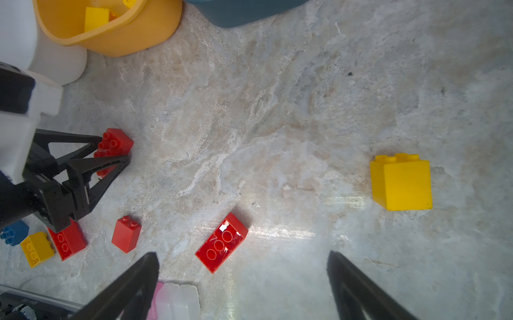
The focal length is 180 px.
**Suppose the yellow brick at column 96, row 19 is pushed on its left side, camera view. Does it slide toward the yellow cube at column 401, row 181?**
yes

**To widen the gap between the yellow cube at column 401, row 181 and the yellow brick at column 96, row 19 by moving only the yellow cube at column 401, row 181, should it be shoved left or right in the image?**
right

